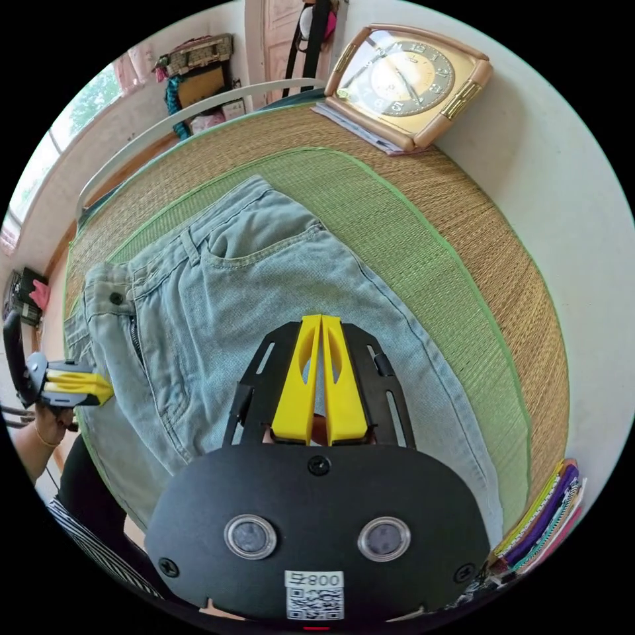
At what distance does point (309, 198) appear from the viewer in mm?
243

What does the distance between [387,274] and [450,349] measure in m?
0.128

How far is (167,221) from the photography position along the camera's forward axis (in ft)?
0.742

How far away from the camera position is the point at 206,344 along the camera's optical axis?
0.181m

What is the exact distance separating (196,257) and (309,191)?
193mm

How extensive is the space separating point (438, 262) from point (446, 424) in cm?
22.2

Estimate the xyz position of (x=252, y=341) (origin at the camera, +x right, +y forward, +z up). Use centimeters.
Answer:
(-7.1, 18.7, -2.0)

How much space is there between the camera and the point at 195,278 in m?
0.192

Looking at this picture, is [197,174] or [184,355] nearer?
[184,355]

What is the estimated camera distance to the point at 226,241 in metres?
0.200

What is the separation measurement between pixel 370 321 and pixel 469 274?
7.87 inches

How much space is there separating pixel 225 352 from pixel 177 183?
381mm

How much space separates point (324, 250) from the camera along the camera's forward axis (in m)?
0.205

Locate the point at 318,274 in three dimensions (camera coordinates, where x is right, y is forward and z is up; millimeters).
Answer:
(-2, 201, 53)

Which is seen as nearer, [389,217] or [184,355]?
[184,355]

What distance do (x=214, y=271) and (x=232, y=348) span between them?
94mm

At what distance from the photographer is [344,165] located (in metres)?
0.268

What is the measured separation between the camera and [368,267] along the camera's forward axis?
207 mm

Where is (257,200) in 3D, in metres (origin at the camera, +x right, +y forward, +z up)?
(-0.085, 0.212, 0.165)

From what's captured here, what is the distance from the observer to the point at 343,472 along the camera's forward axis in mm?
43
